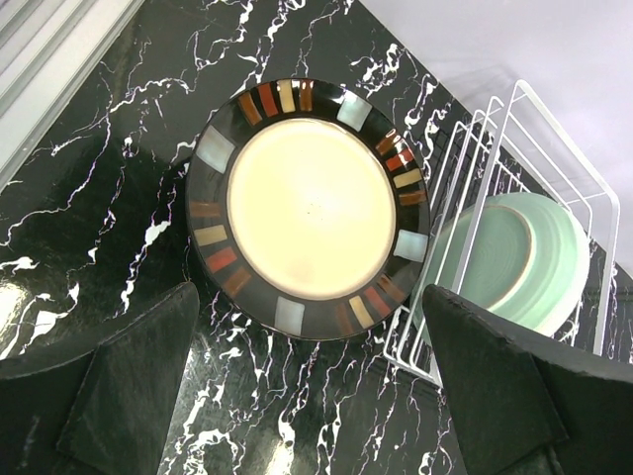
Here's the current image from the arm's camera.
1. Which side should the gripper move toward to decrease its distance from the dark plate at (341, 317)?
right
2. quick check: the pale green plate at (528, 266) to the left of gripper?
no
3. Picture the gripper moving 7 inches forward the way it points: would its fingertips end up past the dark plate at (341, 317)?
yes
